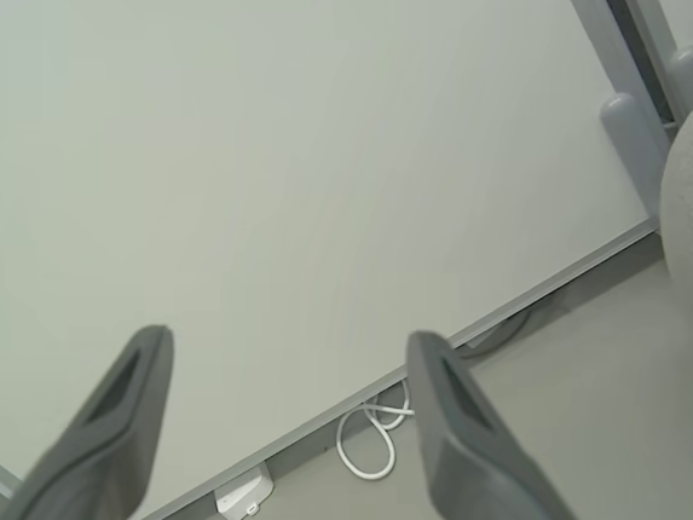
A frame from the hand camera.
As for the spot at pixel <183, 138> and the spot at pixel <212, 383>, the farther away is the spot at pixel <212, 383>.
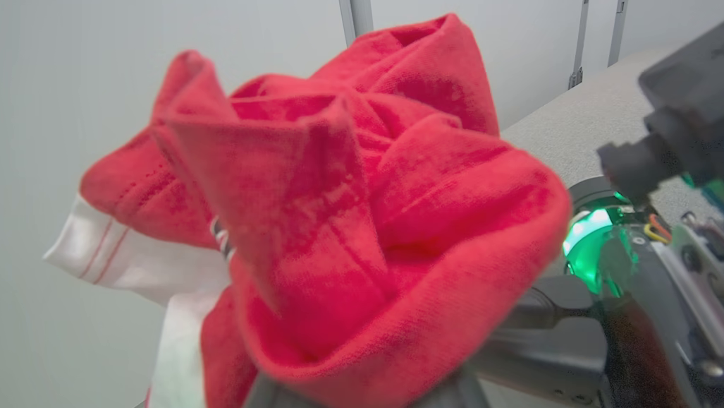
As for the spot at pixel <142, 382> and the spot at pixel <557, 155>, the farther away is the spot at pixel <142, 382>.
